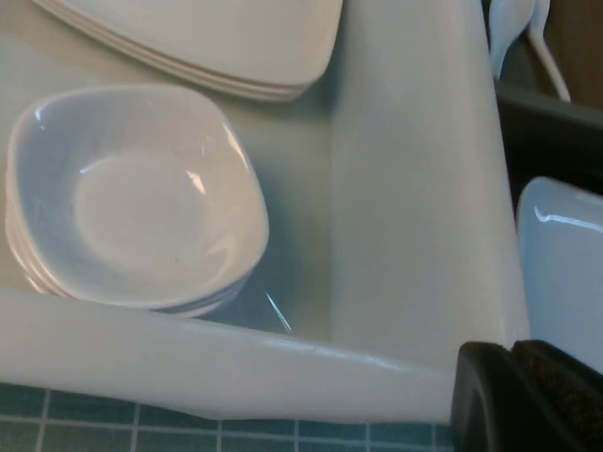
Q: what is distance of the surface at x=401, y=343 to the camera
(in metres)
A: 0.321 m
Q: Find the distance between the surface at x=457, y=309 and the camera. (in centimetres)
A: 28.7 cm
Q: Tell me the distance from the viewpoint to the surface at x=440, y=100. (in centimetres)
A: 33.6 cm
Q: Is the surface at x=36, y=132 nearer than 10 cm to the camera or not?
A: no
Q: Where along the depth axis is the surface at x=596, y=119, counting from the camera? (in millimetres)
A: 453 mm
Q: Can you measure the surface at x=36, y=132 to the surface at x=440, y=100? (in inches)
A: 8.4 in
